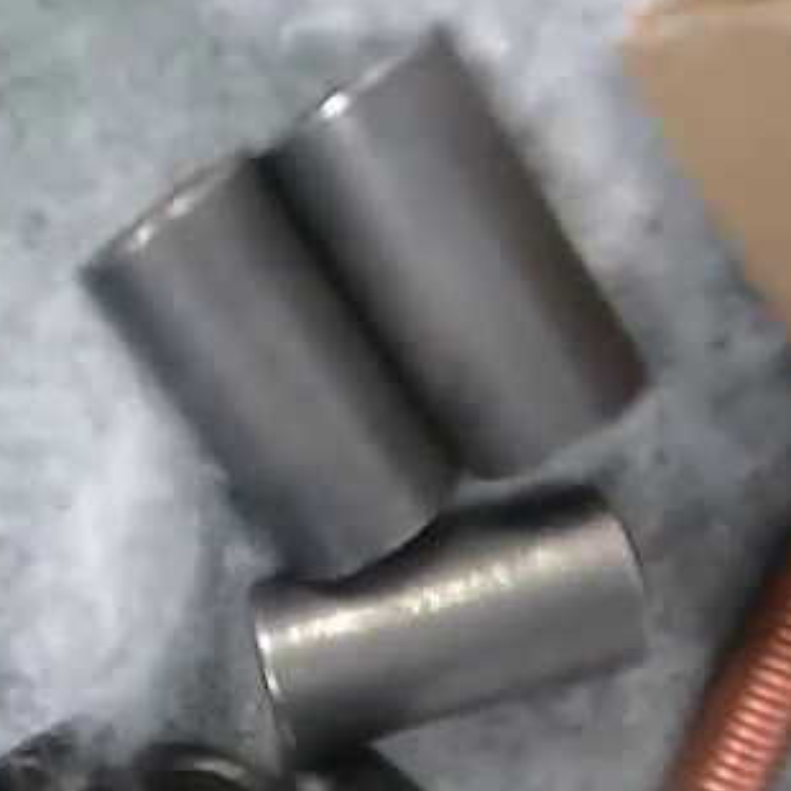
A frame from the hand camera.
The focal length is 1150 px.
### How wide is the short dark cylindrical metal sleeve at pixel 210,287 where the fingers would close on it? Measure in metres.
0.017 metres

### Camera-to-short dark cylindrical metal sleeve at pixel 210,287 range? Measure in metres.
0.096 metres

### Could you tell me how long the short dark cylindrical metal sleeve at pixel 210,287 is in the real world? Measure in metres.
0.036 metres

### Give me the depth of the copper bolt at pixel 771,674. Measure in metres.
0.116 metres

